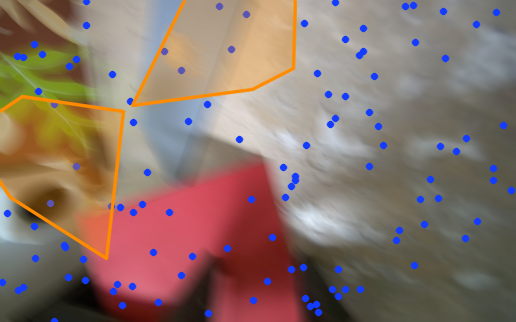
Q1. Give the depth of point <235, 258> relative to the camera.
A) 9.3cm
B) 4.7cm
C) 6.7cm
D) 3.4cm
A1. A

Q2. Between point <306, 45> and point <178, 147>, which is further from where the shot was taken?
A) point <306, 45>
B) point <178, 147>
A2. B

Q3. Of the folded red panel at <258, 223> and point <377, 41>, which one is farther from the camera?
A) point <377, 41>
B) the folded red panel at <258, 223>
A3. B

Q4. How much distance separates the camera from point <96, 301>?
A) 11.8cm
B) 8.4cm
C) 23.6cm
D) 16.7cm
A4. A

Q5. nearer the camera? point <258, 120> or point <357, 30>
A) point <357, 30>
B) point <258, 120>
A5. A

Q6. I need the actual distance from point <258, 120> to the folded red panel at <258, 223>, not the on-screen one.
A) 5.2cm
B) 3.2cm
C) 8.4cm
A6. A

